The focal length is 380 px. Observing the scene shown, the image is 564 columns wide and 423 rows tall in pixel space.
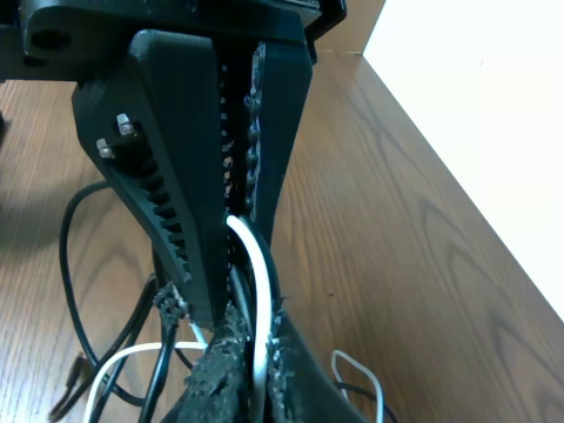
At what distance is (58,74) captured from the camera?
4.32 inches

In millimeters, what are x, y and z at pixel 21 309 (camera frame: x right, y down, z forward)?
(-262, 99, 358)

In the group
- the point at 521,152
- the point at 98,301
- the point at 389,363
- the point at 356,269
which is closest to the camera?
the point at 98,301

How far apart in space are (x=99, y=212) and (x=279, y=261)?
0.235 metres

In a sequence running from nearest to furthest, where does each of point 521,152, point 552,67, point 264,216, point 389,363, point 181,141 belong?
1. point 181,141
2. point 264,216
3. point 389,363
4. point 552,67
5. point 521,152

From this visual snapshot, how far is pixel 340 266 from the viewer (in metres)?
0.502

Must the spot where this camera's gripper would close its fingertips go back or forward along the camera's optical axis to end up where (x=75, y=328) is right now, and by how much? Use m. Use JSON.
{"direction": "forward", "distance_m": 0.265}

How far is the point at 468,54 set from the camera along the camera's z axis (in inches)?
26.86

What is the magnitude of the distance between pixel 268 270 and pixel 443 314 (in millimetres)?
461

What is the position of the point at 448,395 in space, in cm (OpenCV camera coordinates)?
(17.6, 19.6, 42.3)

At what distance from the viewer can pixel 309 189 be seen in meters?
0.586

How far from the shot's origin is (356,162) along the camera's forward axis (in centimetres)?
66.2

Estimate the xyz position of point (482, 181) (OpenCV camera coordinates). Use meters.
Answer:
(0.327, -0.049, 0.658)

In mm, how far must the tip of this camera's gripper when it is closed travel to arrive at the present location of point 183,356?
310

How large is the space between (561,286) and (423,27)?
531 mm

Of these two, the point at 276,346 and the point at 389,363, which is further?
the point at 389,363

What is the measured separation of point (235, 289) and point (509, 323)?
1.700ft

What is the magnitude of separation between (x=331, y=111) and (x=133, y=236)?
0.472m

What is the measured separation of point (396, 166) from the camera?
68.2cm

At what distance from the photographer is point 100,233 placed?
0.440 metres

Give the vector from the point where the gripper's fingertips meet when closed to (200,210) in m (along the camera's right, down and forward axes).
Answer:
(-0.012, -0.035, 0.003)

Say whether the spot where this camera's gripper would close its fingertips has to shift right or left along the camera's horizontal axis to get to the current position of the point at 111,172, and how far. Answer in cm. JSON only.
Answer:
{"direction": "left", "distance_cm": 4.5}

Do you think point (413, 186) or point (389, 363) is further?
point (413, 186)

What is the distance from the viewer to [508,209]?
24.14 inches

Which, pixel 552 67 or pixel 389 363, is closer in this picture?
pixel 389 363

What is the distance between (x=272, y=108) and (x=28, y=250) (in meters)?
0.414

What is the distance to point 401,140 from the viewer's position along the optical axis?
0.743 meters
